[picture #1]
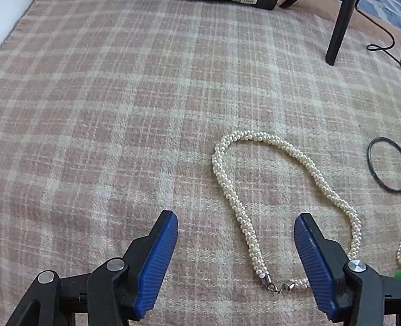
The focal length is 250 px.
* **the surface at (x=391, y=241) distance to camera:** 0.18 metres.
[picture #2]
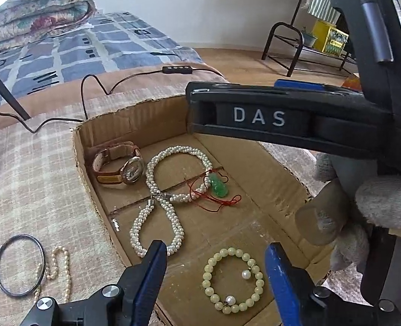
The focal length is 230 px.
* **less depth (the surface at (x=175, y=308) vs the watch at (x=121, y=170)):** The surface at (x=175, y=308).
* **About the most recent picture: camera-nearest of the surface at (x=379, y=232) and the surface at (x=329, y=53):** The surface at (x=379, y=232).
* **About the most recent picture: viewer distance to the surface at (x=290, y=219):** 0.23 metres.
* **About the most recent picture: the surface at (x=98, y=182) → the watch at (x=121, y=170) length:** 0.03 metres.
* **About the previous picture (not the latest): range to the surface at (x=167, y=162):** 0.20 metres.
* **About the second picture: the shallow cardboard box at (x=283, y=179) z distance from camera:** 0.23 metres.
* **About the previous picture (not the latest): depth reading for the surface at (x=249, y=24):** 0.29 metres.
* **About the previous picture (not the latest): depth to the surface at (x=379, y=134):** 0.24 metres.
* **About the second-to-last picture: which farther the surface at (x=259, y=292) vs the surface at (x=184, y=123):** The surface at (x=184, y=123).
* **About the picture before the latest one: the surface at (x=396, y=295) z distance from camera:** 0.05 metres.
